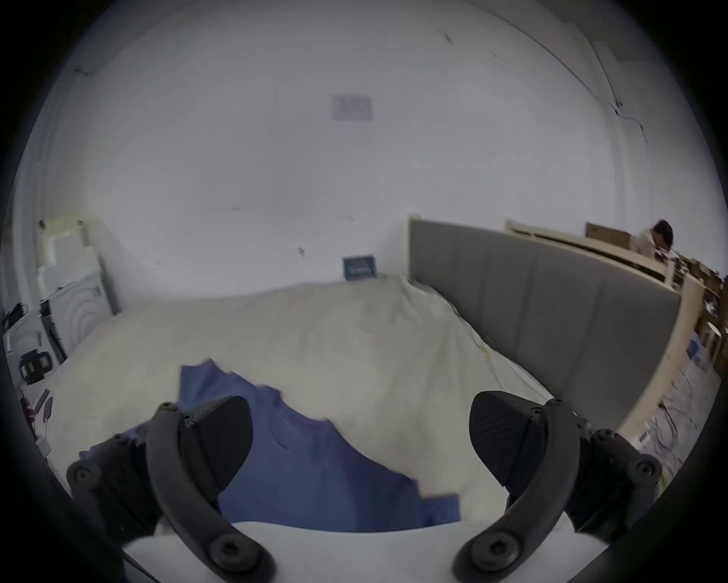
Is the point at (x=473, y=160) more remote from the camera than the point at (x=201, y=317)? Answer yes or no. yes
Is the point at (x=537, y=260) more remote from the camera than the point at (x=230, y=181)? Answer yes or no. no
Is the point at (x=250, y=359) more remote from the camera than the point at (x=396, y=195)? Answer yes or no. no
